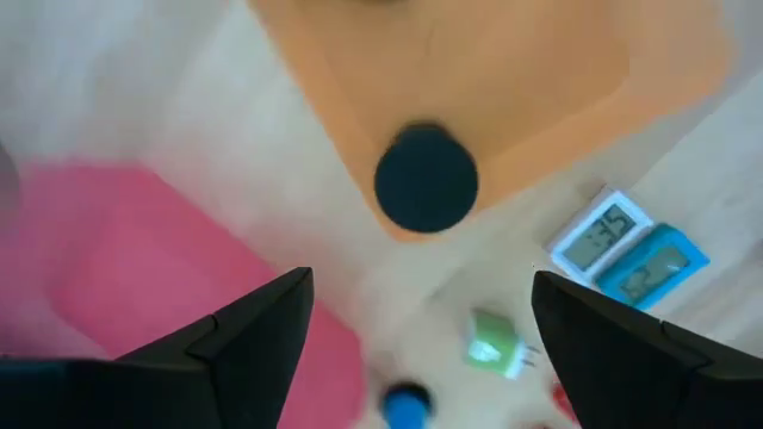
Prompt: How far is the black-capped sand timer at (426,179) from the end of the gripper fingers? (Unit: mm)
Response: 71 mm.

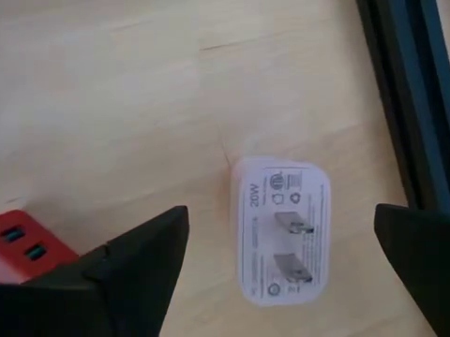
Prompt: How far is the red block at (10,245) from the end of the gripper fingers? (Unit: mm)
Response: 91 mm.

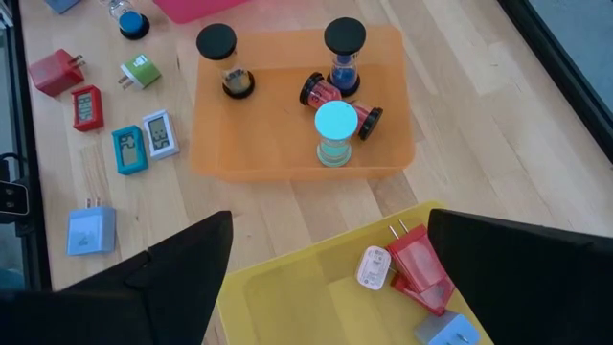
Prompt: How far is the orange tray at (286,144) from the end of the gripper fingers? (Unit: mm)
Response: 318 mm.

